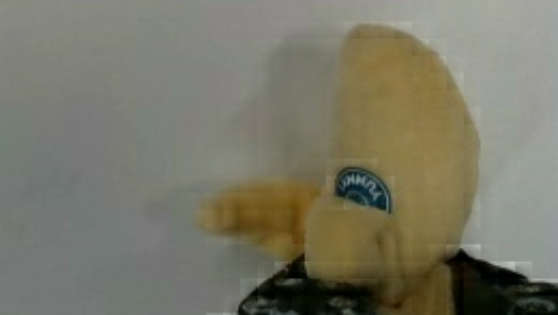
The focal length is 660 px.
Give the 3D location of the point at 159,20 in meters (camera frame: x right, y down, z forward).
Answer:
(-0.032, -0.037, 0.179)

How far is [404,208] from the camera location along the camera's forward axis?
5.97 inches

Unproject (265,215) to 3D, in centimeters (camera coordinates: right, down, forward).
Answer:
(-0.4, 1.5, 17.5)

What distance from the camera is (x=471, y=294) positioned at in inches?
5.82

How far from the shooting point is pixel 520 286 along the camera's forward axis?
139 millimetres

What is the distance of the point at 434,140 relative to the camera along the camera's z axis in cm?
15.6

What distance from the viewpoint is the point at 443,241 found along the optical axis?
155 millimetres

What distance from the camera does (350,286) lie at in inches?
5.53

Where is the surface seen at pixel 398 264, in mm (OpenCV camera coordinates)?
(27, 24, 149)

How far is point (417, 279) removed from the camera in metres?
0.15

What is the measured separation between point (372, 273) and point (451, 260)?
2.4 centimetres

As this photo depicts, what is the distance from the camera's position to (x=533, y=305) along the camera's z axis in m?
0.13

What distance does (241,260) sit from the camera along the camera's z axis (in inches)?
7.09
